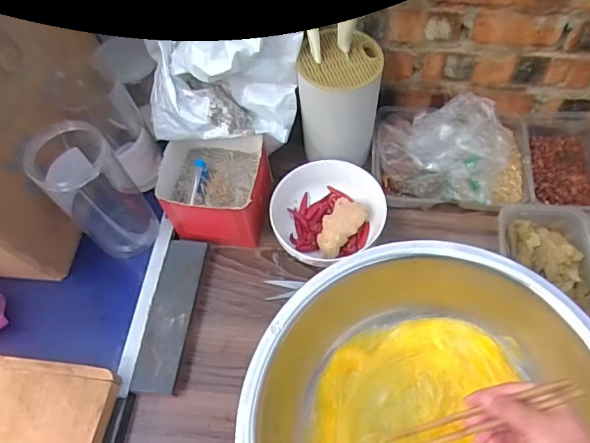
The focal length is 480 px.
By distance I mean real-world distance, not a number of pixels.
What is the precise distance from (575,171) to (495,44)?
0.231 metres

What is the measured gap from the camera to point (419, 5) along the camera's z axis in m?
0.595

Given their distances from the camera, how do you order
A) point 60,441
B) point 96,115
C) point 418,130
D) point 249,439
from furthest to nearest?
point 418,130
point 96,115
point 60,441
point 249,439

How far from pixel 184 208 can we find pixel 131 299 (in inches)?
5.41

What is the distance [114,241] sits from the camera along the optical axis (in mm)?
682

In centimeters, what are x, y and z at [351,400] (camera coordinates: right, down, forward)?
(6.7, 21.0, 56.1)

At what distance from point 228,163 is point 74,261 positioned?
0.247 meters

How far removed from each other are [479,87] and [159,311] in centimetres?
53.9

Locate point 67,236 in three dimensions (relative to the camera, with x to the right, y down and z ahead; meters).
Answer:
(-0.301, 0.020, 0.661)

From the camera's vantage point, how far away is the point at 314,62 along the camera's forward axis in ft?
1.971

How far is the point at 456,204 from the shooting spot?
0.689 meters

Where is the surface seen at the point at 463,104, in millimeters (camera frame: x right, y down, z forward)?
(239, -166, 664)

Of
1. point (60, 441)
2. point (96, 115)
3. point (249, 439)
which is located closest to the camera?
point (249, 439)

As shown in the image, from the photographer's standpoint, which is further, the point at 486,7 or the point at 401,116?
the point at 401,116

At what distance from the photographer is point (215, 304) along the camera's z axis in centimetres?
65.0

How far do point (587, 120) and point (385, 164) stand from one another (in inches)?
12.33

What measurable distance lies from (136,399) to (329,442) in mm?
238

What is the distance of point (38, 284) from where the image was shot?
2.200ft

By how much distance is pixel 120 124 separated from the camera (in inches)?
24.15

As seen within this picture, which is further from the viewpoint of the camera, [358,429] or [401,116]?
[401,116]

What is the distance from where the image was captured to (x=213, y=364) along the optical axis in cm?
61.3

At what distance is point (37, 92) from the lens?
571 millimetres

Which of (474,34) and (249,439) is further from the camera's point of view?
(474,34)
